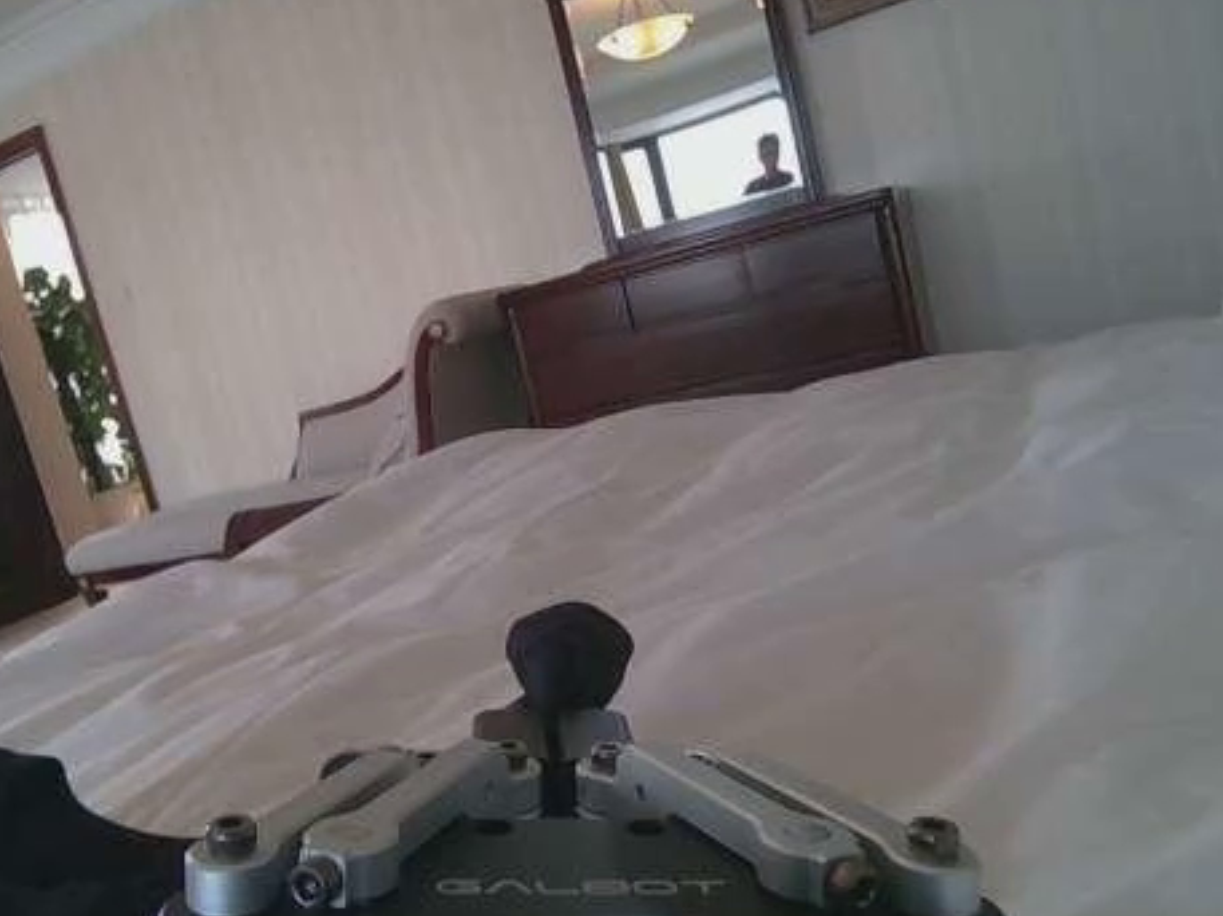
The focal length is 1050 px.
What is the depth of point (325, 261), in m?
3.953
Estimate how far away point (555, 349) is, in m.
3.143
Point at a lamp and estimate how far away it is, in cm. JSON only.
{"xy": [646, 36], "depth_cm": 321.5}
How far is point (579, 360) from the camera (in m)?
3.115
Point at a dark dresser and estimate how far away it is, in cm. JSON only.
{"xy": [793, 298], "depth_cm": 280.2}
